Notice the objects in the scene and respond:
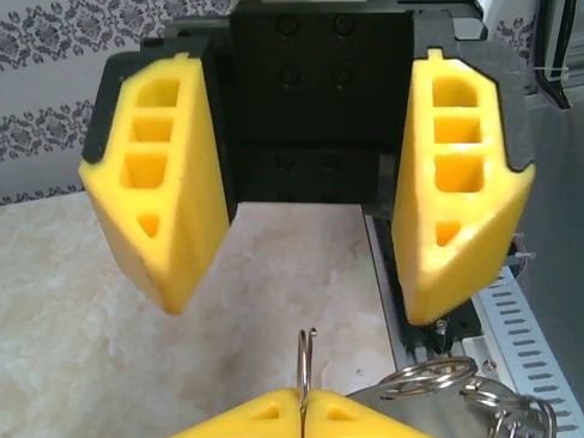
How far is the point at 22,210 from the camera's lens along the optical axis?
2.324 ft

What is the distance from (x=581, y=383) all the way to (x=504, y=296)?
0.098 meters

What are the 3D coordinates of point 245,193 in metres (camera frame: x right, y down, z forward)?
(-0.017, -0.009, 0.171)

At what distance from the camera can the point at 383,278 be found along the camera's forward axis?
0.476 m

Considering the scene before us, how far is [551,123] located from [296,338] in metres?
0.449

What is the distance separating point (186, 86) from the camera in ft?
0.388

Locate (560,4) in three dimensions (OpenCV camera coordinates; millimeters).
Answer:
(340, -271, 597)

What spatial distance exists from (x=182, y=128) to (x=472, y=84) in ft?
0.227

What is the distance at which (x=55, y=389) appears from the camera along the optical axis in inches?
17.65

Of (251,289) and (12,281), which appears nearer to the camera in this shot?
(251,289)

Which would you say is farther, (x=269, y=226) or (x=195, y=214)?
(x=269, y=226)

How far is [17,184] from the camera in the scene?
0.792 metres

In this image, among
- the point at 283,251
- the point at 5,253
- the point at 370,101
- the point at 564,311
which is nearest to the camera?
the point at 370,101

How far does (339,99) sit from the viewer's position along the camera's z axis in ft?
0.485

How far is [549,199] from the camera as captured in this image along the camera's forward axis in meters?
0.513

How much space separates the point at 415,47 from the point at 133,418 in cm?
40.1

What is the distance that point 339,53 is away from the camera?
0.138 meters
